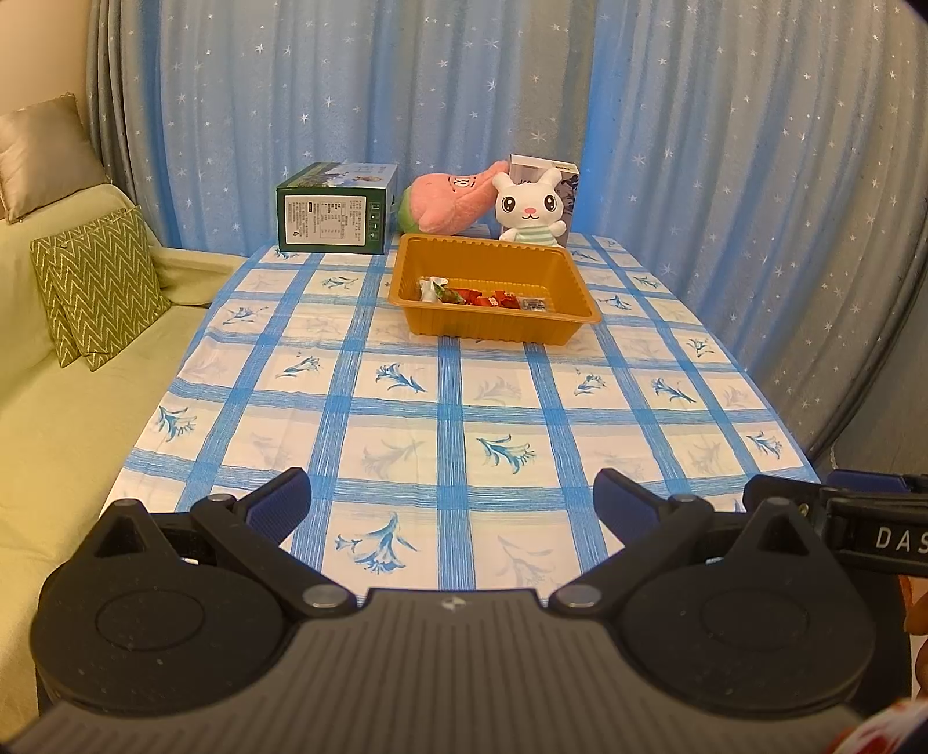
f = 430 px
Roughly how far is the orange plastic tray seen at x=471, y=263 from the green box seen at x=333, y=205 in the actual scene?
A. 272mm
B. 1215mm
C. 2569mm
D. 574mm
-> A
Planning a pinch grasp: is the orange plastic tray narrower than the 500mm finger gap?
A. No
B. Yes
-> B
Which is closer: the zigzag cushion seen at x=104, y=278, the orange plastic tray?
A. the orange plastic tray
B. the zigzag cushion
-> A
